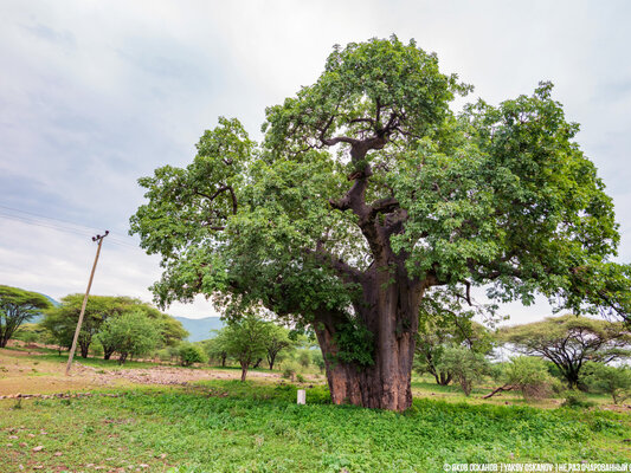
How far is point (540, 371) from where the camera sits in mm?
22382

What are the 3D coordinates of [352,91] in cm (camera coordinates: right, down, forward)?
(107, -430, 995)

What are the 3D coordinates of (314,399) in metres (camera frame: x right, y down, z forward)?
(-0.06, 6.41, 13.22)

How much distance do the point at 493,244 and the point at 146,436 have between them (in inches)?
329

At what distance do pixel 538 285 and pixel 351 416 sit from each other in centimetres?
580

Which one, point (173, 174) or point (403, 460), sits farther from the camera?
point (173, 174)

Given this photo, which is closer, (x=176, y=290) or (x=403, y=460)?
(x=403, y=460)

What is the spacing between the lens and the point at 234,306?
11329 mm

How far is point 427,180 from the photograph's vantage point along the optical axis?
8.40m

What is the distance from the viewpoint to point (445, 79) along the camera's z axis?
396 inches

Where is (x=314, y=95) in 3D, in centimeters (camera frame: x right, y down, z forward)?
(-5, -432, 1023)

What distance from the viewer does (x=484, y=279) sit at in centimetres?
962

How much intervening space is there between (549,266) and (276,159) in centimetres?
910

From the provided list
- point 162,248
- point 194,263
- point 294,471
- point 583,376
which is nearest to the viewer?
point 294,471

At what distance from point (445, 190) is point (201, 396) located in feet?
35.3

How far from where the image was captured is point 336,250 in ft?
46.0

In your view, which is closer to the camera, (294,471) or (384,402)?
(294,471)

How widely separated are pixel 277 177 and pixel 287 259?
2.30 m

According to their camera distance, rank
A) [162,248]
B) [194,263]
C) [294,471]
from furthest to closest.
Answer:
[162,248] > [194,263] > [294,471]

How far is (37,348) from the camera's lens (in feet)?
121

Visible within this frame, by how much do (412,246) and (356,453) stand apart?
5.22 m

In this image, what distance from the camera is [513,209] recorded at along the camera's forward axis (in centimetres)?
918

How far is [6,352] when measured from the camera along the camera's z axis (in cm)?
2864
